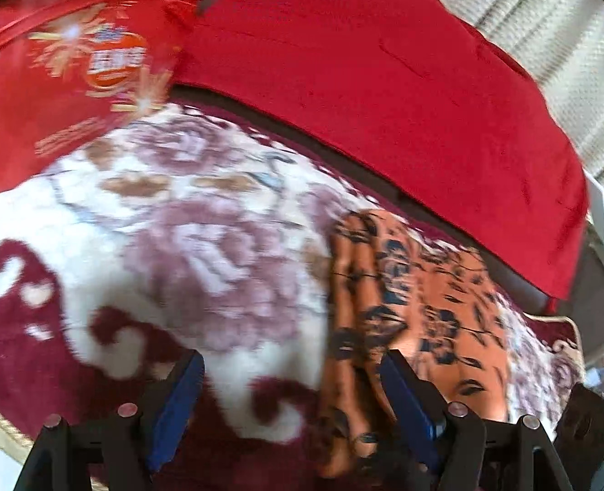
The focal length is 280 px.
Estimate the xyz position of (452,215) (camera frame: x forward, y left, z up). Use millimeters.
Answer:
(527, -314, 69)

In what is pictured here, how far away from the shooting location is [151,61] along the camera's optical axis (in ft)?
0.843

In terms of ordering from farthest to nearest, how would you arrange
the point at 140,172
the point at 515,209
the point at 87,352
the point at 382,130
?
the point at 515,209 > the point at 382,130 > the point at 140,172 > the point at 87,352

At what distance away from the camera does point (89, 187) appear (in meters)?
0.187

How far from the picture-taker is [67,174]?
184 millimetres

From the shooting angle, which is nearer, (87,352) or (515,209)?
(87,352)

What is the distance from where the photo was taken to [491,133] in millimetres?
512

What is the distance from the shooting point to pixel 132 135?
0.268 m

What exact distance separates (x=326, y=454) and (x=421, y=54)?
68.0 cm

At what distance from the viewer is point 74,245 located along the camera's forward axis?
150 millimetres

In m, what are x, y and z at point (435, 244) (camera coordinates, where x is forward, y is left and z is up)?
(0.449, -0.232, 0.007)

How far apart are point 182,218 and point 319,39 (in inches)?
17.83

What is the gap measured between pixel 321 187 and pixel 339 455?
0.293 metres

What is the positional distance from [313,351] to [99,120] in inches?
12.68

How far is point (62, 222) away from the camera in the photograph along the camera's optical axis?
0.154 meters

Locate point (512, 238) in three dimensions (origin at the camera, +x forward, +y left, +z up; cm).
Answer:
(56.2, -53.0, 3.6)

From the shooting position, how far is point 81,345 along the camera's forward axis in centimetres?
11.9

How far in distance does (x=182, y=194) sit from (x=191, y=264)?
0.256ft

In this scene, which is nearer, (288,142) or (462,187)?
(288,142)

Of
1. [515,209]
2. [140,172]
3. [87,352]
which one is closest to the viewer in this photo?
[87,352]

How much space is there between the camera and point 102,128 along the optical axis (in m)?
0.240

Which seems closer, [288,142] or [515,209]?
[288,142]

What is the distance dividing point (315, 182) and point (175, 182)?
174 mm
